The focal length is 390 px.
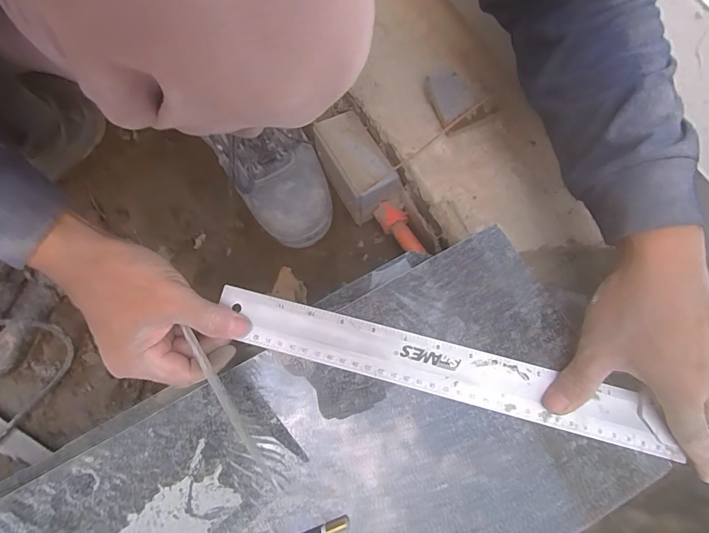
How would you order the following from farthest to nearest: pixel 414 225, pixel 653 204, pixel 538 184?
1. pixel 414 225
2. pixel 538 184
3. pixel 653 204

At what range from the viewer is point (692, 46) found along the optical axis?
332 millimetres

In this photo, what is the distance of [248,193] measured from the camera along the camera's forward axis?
47.0cm

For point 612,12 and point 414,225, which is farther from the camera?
point 414,225

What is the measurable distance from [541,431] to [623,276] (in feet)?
0.406

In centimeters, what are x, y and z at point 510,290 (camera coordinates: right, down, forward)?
(12.6, 1.9, 31.2)

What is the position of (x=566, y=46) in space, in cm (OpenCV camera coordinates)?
(14.2, -14.8, 26.0)

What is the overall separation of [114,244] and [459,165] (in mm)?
333

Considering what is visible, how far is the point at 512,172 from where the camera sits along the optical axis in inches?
16.51

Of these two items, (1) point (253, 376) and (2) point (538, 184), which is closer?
(1) point (253, 376)

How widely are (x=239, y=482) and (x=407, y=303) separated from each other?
17.9cm

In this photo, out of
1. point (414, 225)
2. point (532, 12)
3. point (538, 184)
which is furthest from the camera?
point (414, 225)

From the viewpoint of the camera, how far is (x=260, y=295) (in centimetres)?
31.1

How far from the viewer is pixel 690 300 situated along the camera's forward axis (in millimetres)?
236

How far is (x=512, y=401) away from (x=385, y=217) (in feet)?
0.845

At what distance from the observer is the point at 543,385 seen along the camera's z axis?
0.287 m

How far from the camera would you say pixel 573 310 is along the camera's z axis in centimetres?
33.4

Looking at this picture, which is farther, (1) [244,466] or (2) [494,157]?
(2) [494,157]

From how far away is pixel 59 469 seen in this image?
0.282 metres

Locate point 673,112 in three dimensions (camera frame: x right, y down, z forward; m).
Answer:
(0.207, -0.100, 0.250)

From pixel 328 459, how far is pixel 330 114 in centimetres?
39.3

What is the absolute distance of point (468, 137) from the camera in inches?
16.86

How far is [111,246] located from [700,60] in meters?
0.486
